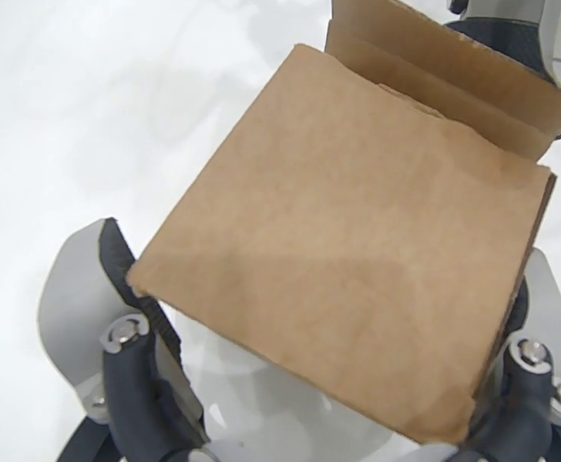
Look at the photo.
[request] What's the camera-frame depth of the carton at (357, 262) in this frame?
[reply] 8.4 cm
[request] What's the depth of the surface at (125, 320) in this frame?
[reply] 8.4 cm
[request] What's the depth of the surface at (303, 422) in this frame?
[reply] 14.4 cm
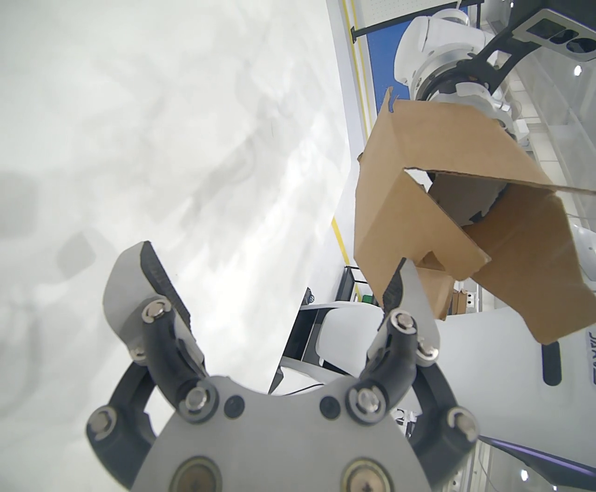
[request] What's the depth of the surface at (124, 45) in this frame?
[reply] 14.8 cm
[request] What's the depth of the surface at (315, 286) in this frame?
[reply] 200.7 cm
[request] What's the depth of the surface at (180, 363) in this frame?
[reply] 7.0 cm
